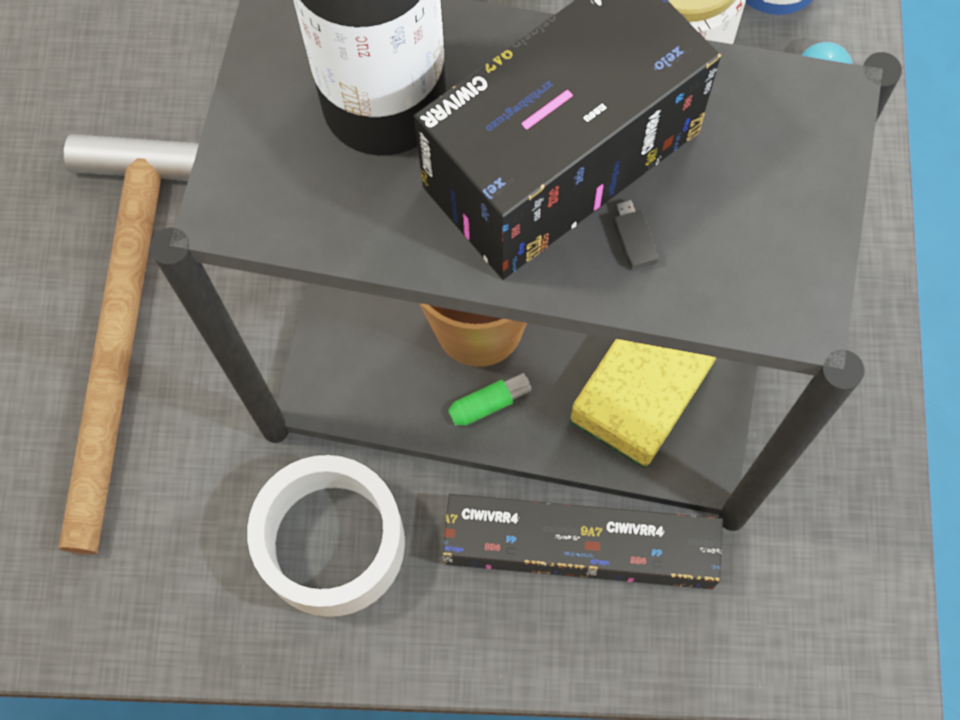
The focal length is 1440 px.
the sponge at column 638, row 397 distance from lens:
928 millimetres
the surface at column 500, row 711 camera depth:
924 millimetres
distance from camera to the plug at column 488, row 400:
955 millimetres
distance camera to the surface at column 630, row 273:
661 millimetres
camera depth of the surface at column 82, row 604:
947 millimetres
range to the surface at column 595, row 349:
978 millimetres
